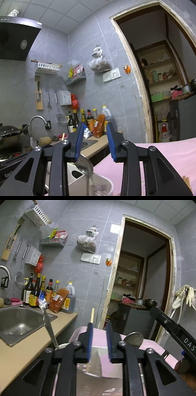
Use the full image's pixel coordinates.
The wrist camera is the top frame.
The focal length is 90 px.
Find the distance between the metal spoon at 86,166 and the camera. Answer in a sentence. The camera is 4.3 inches from the metal spoon at 86,166.
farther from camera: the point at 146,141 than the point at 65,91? no
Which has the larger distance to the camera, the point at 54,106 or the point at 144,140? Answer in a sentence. The point at 54,106 is further.
